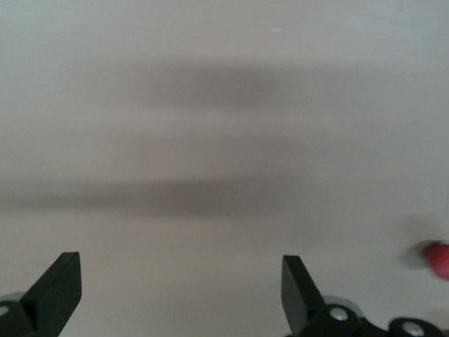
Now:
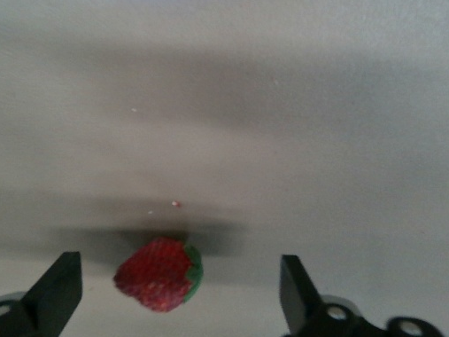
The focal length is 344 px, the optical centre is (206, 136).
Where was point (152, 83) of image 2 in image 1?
[442, 166]
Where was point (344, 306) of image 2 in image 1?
on the gripper
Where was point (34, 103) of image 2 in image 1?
[391, 183]
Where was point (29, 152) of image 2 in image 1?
[383, 206]
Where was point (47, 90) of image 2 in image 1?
[397, 176]
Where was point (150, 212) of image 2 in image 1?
[430, 228]
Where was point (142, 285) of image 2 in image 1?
[447, 264]
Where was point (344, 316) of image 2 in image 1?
on the gripper
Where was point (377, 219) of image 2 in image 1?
out of view
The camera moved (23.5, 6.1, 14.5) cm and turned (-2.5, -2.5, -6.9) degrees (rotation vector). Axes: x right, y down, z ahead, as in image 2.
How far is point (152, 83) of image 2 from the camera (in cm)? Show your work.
Match in image 1: (442, 166)
Lens distortion: small
Without the rotation = (442, 166) rotated by (2.5, 2.5, 6.9) degrees = (459, 181)
Parallax in x = 459 − 152 = 307 px
Pixels from centre = 459 − 206 = 253 px
Depth = (focal length × move right − pixels from centre × move ahead) / parallax = (344 × 23.5 − 253 × 14.5) / 307 = (8084 − 3668.5) / 307 = 4415.5 / 307 = 14.4 cm
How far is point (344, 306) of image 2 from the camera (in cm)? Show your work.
Match in image 1: it moves with the camera, so can't triangulate
Depth ≈ 10.6 cm
